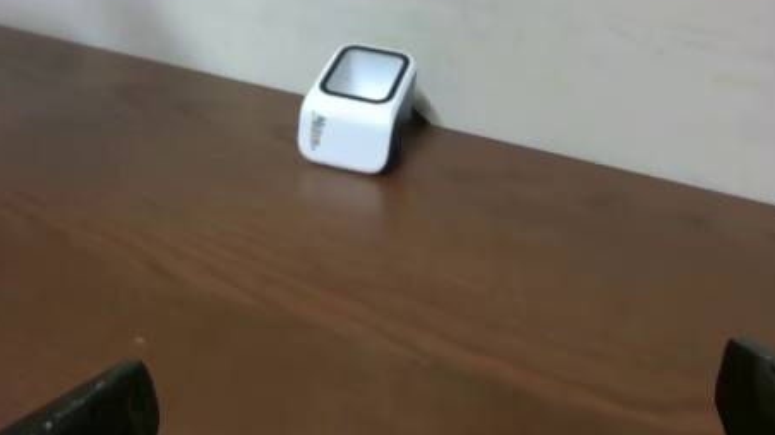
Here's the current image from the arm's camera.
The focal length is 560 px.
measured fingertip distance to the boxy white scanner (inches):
16
